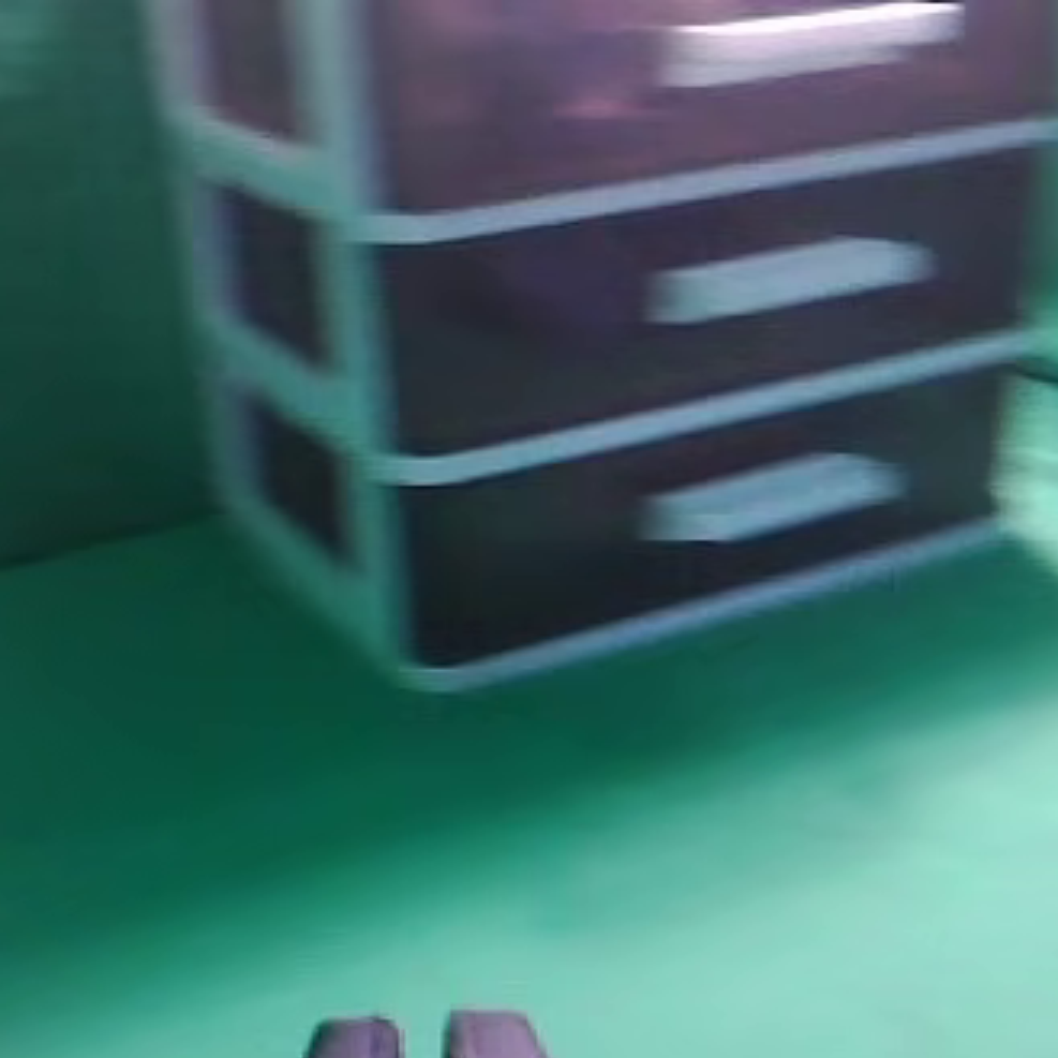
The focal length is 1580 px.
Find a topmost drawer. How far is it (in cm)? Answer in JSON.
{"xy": [496, 98], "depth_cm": 56.8}
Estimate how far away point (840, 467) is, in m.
0.704
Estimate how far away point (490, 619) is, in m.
0.662
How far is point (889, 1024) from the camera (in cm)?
47.6
